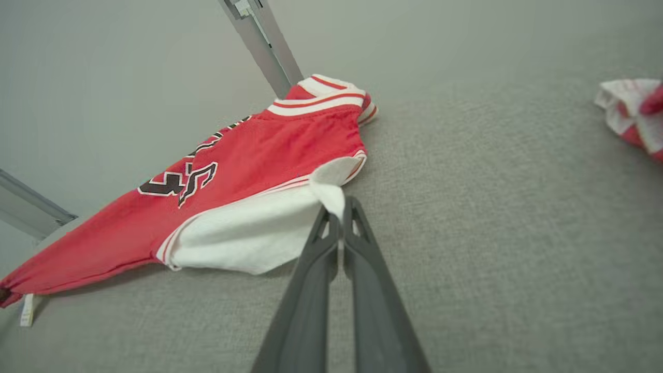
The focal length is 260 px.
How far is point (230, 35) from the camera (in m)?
0.486
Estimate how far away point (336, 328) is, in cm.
11.9
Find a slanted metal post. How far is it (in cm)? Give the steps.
Position in the image: (261, 44)
Edges: (248, 50), (280, 30)
Size in pixels = √((280 - 248)² + (50 - 30)²) = 38 px
Physical size ≈ 7.6 cm
Depth = focal length × physical size / size in pixels = 260 × 7.6 / 38 = 52.0 cm
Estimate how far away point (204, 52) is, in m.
0.511
